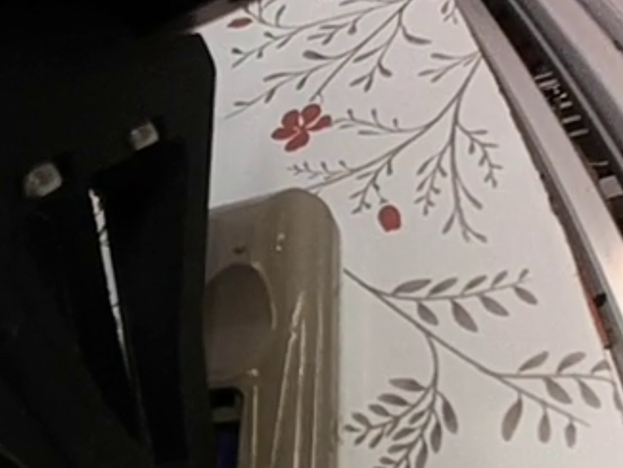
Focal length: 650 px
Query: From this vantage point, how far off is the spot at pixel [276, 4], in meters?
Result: 0.247 m.
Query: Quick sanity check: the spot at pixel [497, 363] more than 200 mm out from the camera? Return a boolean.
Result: False
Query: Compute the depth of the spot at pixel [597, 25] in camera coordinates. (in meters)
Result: Its depth is about 0.178 m.
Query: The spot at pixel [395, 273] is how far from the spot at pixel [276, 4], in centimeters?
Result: Somewhere around 14.4 cm.
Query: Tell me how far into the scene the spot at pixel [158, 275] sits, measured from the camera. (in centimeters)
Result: Its depth is about 9.6 cm.
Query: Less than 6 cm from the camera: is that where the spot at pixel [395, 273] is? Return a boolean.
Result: False
